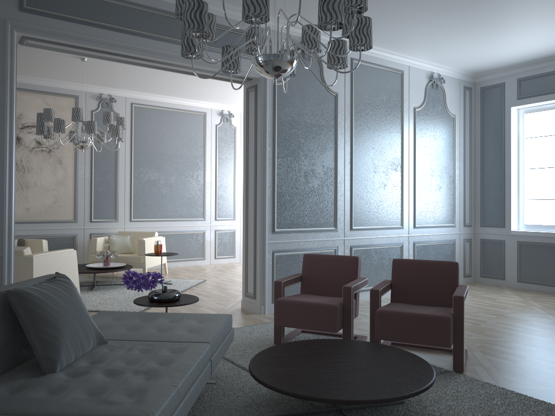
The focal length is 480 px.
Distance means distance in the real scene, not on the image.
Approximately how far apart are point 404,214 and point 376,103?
4.32 feet

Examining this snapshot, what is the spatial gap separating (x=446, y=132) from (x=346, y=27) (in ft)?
13.0

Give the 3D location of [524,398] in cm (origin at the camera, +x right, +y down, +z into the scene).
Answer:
(127, 103, 248)

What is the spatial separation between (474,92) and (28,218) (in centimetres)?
627

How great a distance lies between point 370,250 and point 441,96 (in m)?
2.25

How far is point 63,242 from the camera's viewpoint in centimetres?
684

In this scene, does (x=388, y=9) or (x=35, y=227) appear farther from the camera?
(x=35, y=227)

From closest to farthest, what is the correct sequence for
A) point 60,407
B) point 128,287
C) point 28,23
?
1. point 60,407
2. point 128,287
3. point 28,23

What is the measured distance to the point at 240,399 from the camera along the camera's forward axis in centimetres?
246

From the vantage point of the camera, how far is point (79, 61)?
5.84 meters

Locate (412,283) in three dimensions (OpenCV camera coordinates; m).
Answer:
(0.94, 0.59, 3.36)

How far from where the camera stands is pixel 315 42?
2795 millimetres

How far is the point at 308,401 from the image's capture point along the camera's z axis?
2.43 m

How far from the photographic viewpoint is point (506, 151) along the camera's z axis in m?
6.06

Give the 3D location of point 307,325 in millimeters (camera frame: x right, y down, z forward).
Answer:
(196, 837, 3187)

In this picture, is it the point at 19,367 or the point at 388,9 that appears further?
the point at 388,9

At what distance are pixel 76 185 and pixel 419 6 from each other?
17.0 ft

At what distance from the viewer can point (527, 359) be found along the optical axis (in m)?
3.16

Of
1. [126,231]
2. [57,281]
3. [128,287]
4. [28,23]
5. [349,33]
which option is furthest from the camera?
[126,231]

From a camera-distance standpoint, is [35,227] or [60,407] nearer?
[60,407]

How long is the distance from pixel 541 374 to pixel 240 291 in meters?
3.38

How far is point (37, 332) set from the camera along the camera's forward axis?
180 cm

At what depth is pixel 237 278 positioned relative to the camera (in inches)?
261
